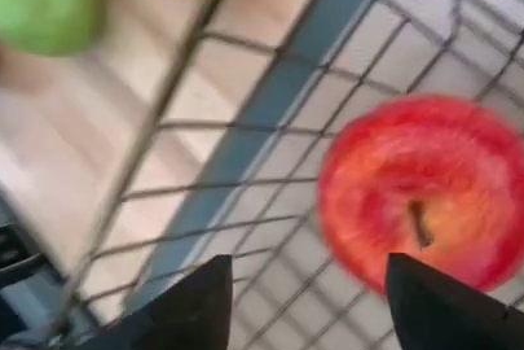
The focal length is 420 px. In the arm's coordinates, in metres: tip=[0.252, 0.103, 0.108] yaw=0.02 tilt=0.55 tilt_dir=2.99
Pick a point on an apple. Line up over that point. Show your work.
Apple: at (428, 180)
Spot straight below the gripper: (361, 225)
Gap right in the image ≈ 0.020 m
Gap up in the image ≈ 0.018 m
Image right, in the arm's axes = (cos(yaw), sin(yaw)) = (cos(0.02), sin(0.02)) = (1.000, 0.020)
Image up, in the arm's axes = (-sin(yaw), cos(yaw)) = (-0.020, 1.000)
Move = gap right × image right + gap up × image up = 0.020 × (1.000, 0.020) + 0.018 × (-0.020, 1.000) = (0.020, 0.018) m
Target = tip + move = (0.252, 0.103) + (0.020, 0.018) = (0.272, 0.121) m
Distance to move = √(0.020² + 0.018²) = 0.027 m
Lined up to begin with (within 0.02 m)? 0.027 ≥ 0.02, so no
